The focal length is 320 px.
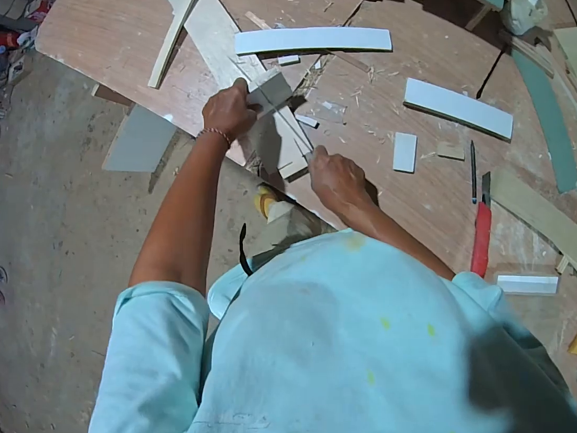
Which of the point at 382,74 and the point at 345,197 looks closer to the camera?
the point at 345,197

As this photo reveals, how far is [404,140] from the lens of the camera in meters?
0.488

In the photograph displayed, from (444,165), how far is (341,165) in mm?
193

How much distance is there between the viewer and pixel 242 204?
130.5 centimetres

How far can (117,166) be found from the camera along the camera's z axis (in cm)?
101.5

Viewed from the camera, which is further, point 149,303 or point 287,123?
point 287,123

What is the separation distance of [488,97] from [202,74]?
0.509m

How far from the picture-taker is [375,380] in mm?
188

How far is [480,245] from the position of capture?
47.1 cm

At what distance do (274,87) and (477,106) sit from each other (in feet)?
1.098

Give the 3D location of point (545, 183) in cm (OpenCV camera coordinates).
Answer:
(47.5, -8.0, 45.6)

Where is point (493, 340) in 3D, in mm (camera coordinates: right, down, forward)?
(154, 86, 191)

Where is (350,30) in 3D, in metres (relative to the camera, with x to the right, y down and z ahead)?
(0.107, -0.324, 0.485)

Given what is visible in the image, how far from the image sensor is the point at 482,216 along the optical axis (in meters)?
0.466

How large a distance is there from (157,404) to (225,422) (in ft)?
0.162

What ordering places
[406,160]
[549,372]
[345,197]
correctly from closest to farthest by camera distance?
1. [549,372]
2. [345,197]
3. [406,160]

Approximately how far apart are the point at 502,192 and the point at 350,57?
1.128 feet

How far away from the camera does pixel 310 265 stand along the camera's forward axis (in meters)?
0.298

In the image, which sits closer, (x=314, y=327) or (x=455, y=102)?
(x=314, y=327)

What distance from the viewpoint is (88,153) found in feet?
4.758

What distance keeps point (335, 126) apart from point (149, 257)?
1.187ft

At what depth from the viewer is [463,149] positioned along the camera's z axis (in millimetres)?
477

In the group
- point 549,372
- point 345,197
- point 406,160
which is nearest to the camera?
point 549,372
